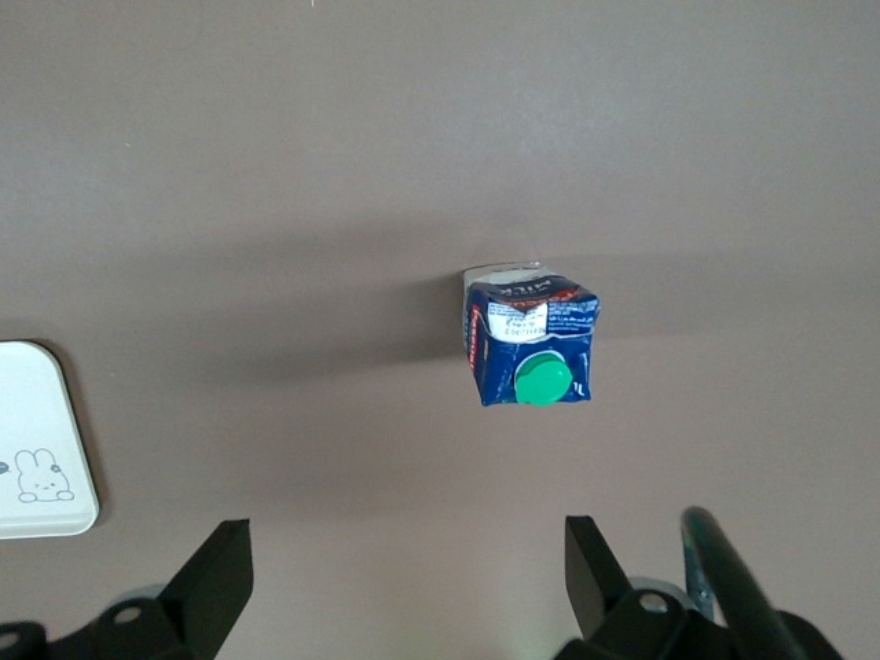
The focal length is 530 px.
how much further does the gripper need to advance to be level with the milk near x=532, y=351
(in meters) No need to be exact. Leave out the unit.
0.15
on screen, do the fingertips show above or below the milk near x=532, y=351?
Below
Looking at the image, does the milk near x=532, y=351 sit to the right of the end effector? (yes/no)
Yes
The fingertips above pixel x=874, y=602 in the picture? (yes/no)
Yes
